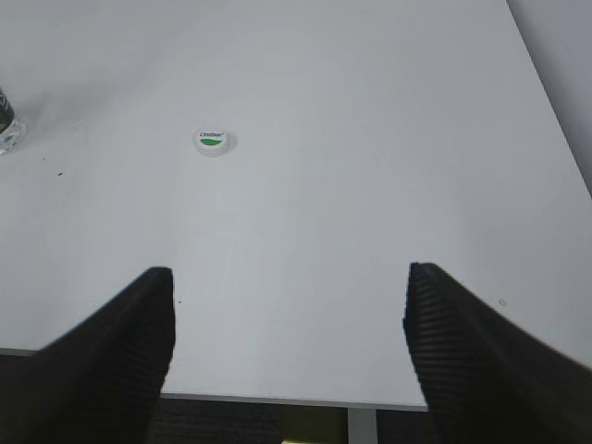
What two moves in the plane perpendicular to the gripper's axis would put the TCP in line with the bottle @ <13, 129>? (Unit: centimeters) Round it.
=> left: 27 centimeters, down: 4 centimeters
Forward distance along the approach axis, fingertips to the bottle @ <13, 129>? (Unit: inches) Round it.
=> approximately 14 inches
